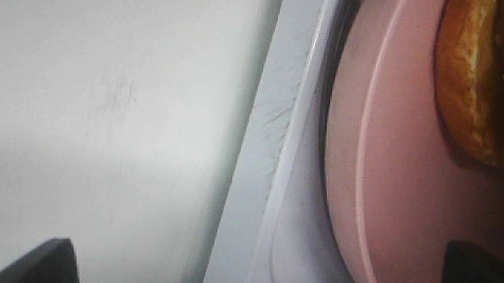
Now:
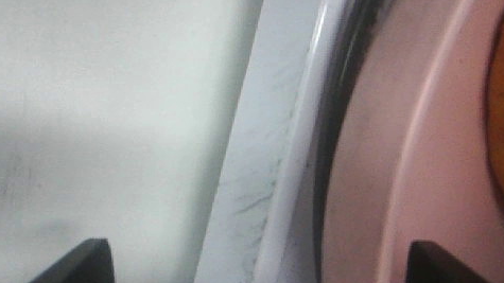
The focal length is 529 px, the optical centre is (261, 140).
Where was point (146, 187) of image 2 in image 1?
[201, 109]
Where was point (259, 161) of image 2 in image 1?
[284, 85]
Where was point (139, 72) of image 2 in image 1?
[200, 28]
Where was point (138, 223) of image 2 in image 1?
[194, 134]
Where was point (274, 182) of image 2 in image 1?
[294, 98]
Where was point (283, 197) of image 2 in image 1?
[300, 106]
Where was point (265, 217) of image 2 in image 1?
[288, 119]
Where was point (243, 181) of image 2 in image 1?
[272, 99]
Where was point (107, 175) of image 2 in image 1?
[176, 97]
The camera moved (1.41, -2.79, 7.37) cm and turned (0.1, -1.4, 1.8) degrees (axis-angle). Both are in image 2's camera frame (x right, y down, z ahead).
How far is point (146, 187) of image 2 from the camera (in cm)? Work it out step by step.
Same point in image 1: (201, 109)
Lens distortion: small
Without the rotation = (201, 109) rotated by (-0.1, 1.4, -1.8) degrees = (213, 112)
Disparity in y = 112 - 187 = -75 px
Pixels from centre = 112 - 140 = -28 px
Depth = (focal length · move down - pixels from centre · move ahead) / disparity = (529 · (-2.79) - (-28) · 7.37) / (-75) = (-1475.91 - (-206.36)) / (-75) = -1269.55 / (-75) = 16.9 cm
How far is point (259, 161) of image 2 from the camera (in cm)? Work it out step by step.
Same point in image 1: (284, 85)
Lens distortion: small
Without the rotation = (284, 85) rotated by (-0.1, 1.4, -1.8) degrees = (295, 85)
Disparity in y = 85 - 161 = -76 px
Pixels from centre = 85 - 140 = -55 px
Depth = (focal length · move down - pixels from centre · move ahead) / disparity = (529 · (-2.79) - (-55) · 7.37) / (-76) = (-1475.91 - (-405.35)) / (-76) = -1070.56 / (-76) = 14.1 cm
